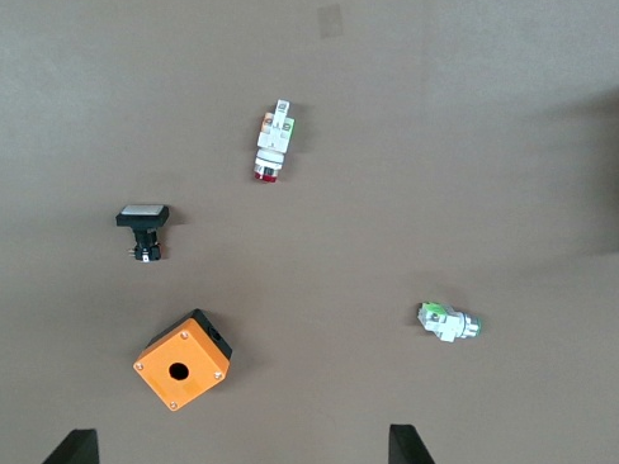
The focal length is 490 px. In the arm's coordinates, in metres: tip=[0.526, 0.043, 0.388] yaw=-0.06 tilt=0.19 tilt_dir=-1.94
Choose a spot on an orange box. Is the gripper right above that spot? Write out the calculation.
Orange box: at (185, 360)
Where the gripper would land: (289, 212)
Gap right in the image ≈ -0.110 m
Gap up in the image ≈ -0.149 m
Image right, in the arm's axes = (cos(yaw), sin(yaw)) = (cos(-0.06), sin(-0.06)) = (0.998, -0.060)
Image up, in the arm's axes = (-sin(yaw), cos(yaw)) = (0.060, 0.998)
Move = gap right × image right + gap up × image up = -0.110 × (0.998, -0.060) + (-0.149) × (0.060, 0.998) = (-0.119, -0.142) m
Goal = tip + move = (0.526, 0.043) + (-0.119, -0.142) = (0.407, -0.099) m
Distance to move = √((-0.119)² + (-0.142)²) = 0.185 m
Lined up (within 0.02 m)? 0.185 ≥ 0.02, so no
